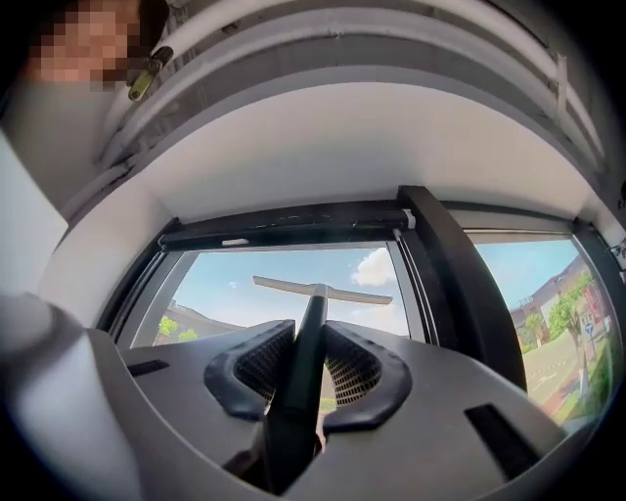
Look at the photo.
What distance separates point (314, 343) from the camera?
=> about 9.5 cm
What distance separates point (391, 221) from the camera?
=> about 28.4 cm
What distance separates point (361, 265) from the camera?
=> about 34.9 cm
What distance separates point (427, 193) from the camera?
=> about 30.9 cm
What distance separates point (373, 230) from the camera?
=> about 29.6 cm
